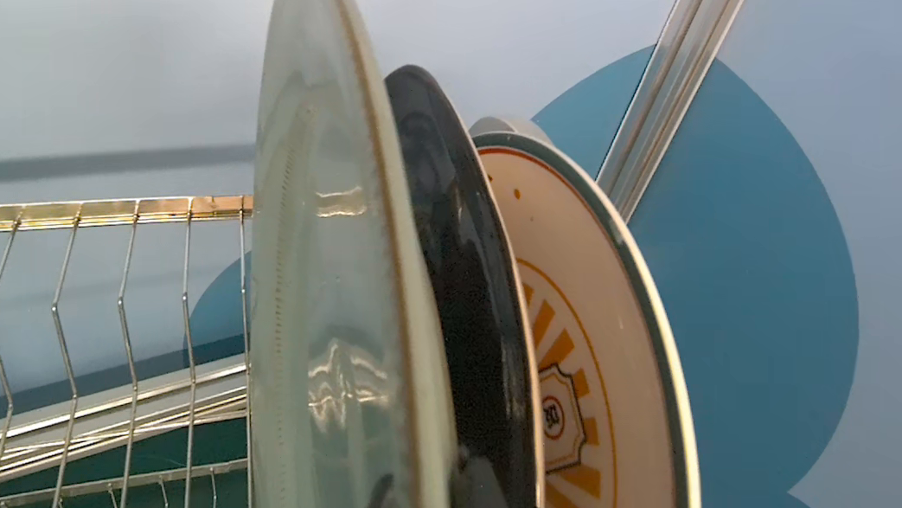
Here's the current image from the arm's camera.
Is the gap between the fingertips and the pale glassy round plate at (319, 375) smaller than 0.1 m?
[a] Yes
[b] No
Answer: [a]
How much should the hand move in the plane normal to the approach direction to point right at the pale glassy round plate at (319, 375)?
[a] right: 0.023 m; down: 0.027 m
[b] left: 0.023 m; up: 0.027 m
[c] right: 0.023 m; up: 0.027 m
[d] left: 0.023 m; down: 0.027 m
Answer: [d]
